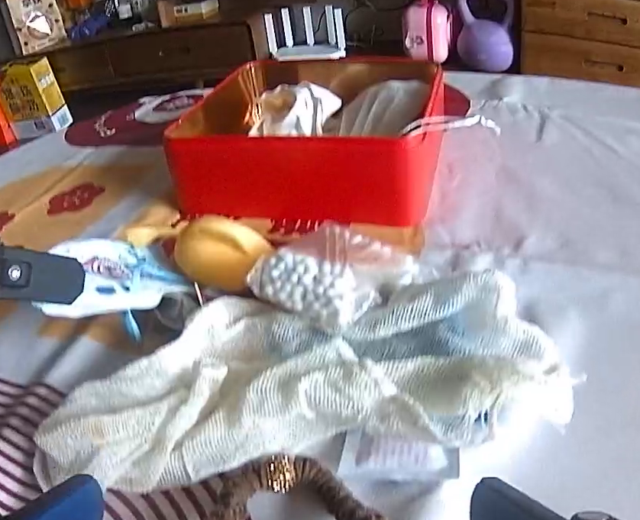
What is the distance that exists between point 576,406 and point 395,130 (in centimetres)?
23.6

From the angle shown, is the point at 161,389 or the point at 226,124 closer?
the point at 161,389

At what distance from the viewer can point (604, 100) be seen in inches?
21.28

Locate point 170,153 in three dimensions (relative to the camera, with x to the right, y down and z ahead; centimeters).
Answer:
(-10.1, -7.5, 37.8)

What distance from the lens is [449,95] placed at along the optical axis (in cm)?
55.5

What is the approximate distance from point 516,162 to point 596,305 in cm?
18.0

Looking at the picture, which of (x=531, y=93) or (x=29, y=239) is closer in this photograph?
(x=29, y=239)

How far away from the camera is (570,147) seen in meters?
0.445

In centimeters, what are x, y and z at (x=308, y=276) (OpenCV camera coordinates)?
(-0.5, 0.7, 25.3)

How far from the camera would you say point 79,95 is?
7.400 feet

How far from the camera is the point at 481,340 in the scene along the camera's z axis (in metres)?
0.226

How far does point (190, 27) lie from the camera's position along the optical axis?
1.747 metres

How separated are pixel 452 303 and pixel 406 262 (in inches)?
1.94

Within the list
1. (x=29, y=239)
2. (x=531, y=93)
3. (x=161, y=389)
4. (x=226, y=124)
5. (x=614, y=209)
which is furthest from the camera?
(x=531, y=93)

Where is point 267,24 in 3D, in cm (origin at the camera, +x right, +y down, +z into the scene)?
(-16.3, -78.7, 177.4)

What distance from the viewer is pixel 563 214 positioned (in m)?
0.365

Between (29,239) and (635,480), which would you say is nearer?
(635,480)

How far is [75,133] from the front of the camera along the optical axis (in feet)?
1.988

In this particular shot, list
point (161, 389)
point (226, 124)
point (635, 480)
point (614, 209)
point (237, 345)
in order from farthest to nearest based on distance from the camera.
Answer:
point (226, 124) → point (614, 209) → point (237, 345) → point (161, 389) → point (635, 480)

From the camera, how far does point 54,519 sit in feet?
0.312

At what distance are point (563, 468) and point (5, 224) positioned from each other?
0.455m

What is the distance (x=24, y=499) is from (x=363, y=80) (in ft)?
1.380

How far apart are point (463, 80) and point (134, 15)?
1765 millimetres
